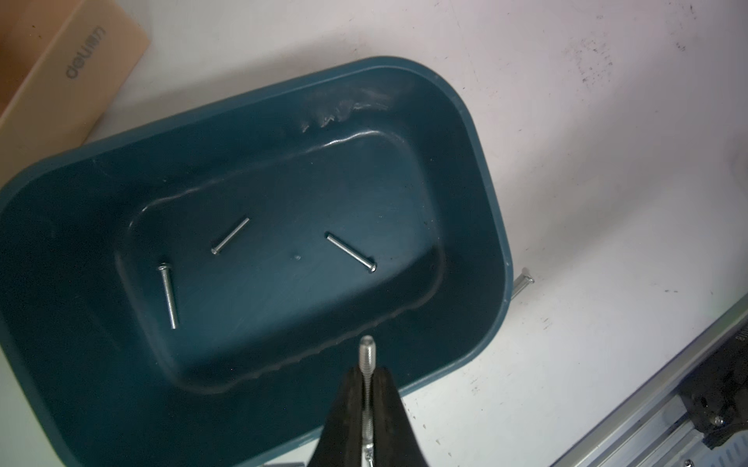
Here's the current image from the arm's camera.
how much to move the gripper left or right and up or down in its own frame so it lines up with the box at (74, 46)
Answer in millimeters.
left: 151 millimeters, up: 107 millimeters
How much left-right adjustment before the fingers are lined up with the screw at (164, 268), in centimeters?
left: 14 centimeters
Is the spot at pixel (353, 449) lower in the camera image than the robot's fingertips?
yep
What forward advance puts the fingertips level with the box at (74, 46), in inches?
4 inches
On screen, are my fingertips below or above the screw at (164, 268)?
below
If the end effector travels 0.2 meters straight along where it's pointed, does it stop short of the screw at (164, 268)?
nope
